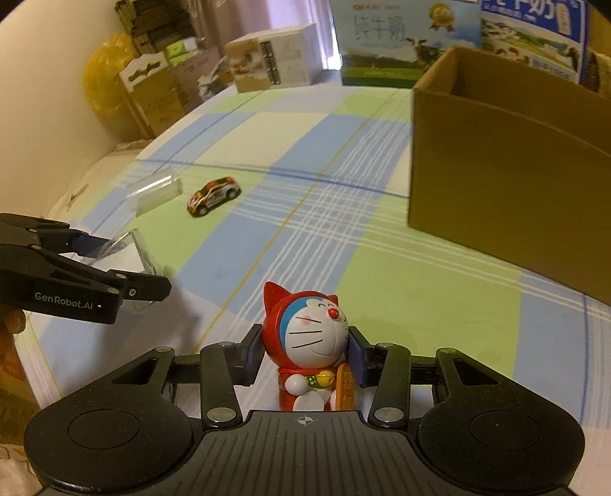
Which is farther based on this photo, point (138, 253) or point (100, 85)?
point (100, 85)

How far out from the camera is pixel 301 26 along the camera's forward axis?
44.7 centimetres

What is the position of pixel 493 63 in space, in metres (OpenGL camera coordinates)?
(0.224, 0.238, -0.219)

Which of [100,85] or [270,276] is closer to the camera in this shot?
[270,276]

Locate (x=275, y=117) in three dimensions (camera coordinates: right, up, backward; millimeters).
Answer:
(-51, 251, -444)

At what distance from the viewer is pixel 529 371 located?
14.3 centimetres

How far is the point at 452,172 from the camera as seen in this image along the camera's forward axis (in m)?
0.175

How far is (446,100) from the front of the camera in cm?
13.8

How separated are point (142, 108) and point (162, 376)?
1.478 metres

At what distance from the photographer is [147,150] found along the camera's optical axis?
0.484m

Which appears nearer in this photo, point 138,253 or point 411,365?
point 411,365

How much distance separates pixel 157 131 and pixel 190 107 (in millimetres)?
247

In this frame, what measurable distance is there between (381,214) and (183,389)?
0.224 metres

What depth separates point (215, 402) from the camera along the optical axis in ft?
0.202

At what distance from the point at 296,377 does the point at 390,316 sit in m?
0.105

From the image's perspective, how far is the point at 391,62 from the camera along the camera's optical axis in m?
0.419

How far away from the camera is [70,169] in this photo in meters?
1.189

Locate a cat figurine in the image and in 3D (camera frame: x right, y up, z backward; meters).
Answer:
[309, 343], at (0.002, -0.032, -0.114)
